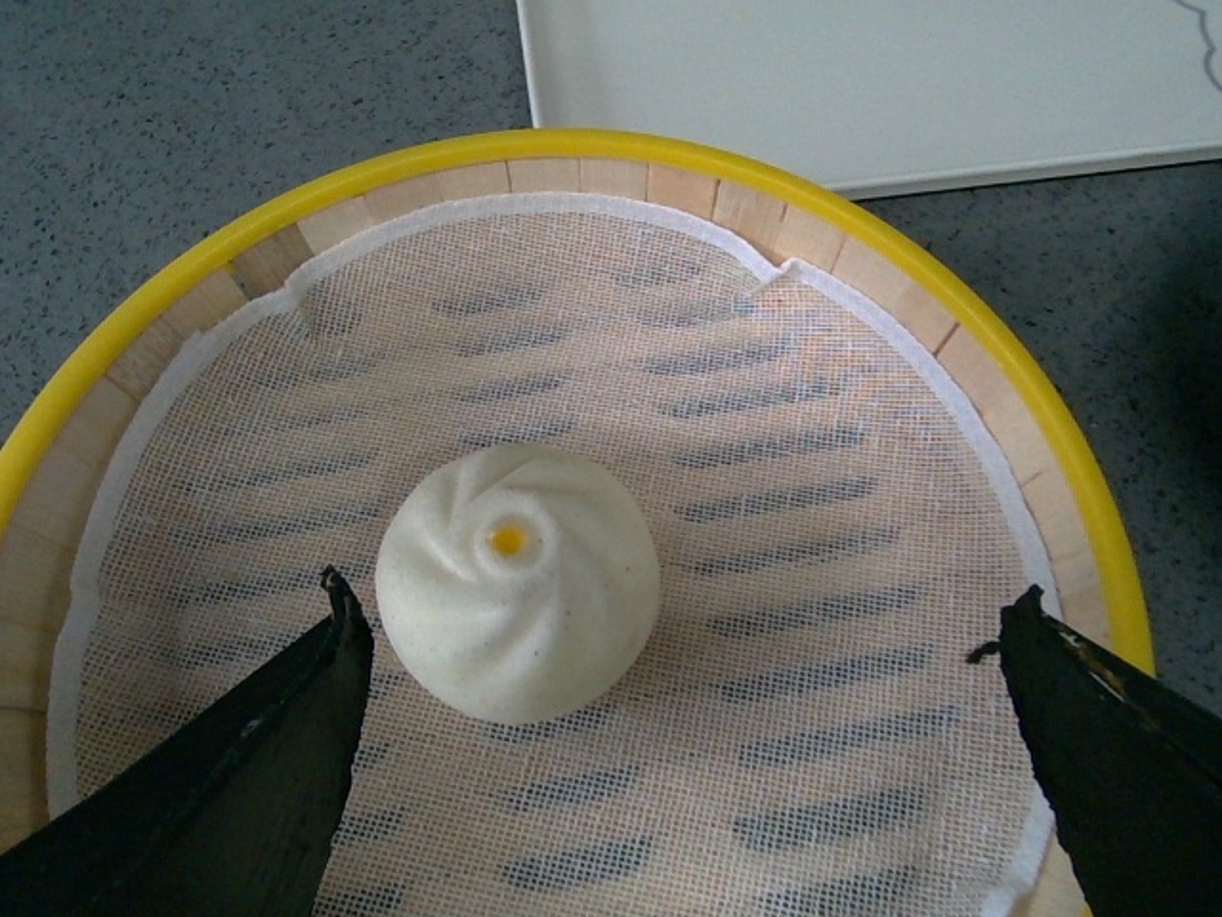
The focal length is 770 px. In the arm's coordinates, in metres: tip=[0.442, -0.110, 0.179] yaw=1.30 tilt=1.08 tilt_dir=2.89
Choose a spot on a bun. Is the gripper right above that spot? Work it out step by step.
Bun: at (518, 581)
Going straight down, the gripper lands at: (657, 737)
Gap right in the image ≈ -0.025 m
Gap up in the image ≈ 0.017 m
Image right, in the arm's axes = (cos(yaw), sin(yaw)) = (cos(1.30), sin(1.30)) = (0.267, 0.964)
Image up, in the arm's axes = (-sin(yaw), cos(yaw)) = (-0.964, 0.267)
Move = gap right · image right + gap up · image up = -0.025 · (0.267, 0.964) + 0.017 · (-0.964, 0.267) = (-0.023, -0.020) m
New position = tip + move = (0.442, -0.110) + (-0.023, -0.020) = (0.419, -0.130) m
Distance to move = √((-0.023)² + (-0.020)²) = 0.030 m
Lined up (within 0.02 m)? 0.030 ≥ 0.02, so no
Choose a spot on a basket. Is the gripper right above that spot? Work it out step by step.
Basket: at (762, 182)
Going straight down, the gripper lands at: (657, 737)
Gap right in the image ≈ 0.024 m
Gap up in the image ≈ 0.111 m
Image right, in the arm's axes = (cos(yaw), sin(yaw)) = (cos(1.30), sin(1.30)) = (0.267, 0.964)
Image up, in the arm's axes = (-sin(yaw), cos(yaw)) = (-0.964, 0.267)
Move = gap right · image right + gap up · image up = 0.024 · (0.267, 0.964) + 0.111 · (-0.964, 0.267) = (-0.101, 0.053) m
New position = tip + move = (0.442, -0.110) + (-0.101, 0.053) = (0.341, -0.057) m
Distance to move = √((-0.101)² + 0.053²) = 0.114 m
Lined up (within 0.02 m)? 0.114 ≥ 0.02, so no
